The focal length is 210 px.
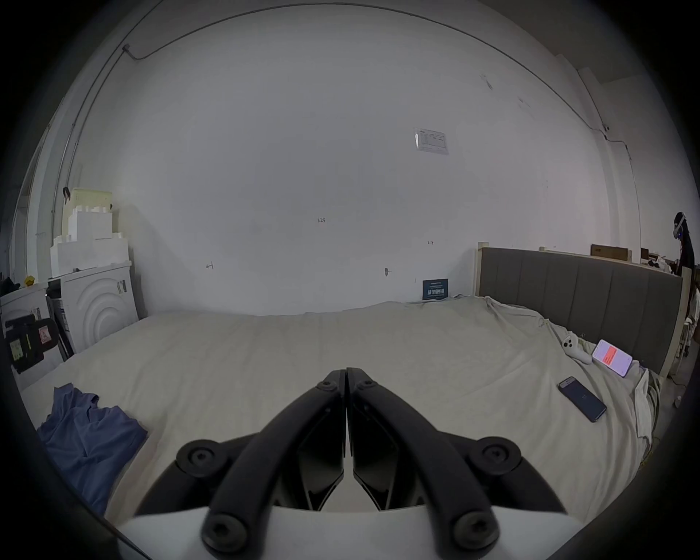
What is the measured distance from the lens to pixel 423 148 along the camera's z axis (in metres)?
1.013

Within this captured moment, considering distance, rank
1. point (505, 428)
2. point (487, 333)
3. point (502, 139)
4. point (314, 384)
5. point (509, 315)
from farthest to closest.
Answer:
point (502, 139) > point (509, 315) > point (487, 333) > point (314, 384) > point (505, 428)

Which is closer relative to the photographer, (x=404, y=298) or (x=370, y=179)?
(x=370, y=179)

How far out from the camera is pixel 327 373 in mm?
499

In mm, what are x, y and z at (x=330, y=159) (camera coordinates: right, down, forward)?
(-102, -633, 964)

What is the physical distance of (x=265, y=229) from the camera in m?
0.981

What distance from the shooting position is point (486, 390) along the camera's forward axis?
0.365 m

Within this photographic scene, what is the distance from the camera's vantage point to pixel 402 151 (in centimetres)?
100.3

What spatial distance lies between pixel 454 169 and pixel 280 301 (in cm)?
128.1

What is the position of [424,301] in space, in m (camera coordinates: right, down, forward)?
(0.393, 0.112, 1.058)

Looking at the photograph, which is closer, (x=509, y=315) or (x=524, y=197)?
(x=509, y=315)

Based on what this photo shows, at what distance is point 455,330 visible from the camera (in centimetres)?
68.2

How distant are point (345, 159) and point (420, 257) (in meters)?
0.675

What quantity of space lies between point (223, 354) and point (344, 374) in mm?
629

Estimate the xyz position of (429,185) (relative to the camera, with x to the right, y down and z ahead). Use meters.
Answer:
(0.455, -0.545, 1.056)

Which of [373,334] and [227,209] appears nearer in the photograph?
[373,334]

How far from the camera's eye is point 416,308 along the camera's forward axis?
3.169 ft

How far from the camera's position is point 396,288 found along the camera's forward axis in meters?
1.126

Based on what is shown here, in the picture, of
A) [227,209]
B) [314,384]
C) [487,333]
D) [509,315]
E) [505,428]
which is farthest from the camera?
[227,209]

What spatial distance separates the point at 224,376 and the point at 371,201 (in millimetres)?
990

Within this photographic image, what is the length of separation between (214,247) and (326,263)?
0.624 metres

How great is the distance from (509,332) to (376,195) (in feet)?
2.914

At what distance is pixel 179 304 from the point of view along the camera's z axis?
38.01 inches
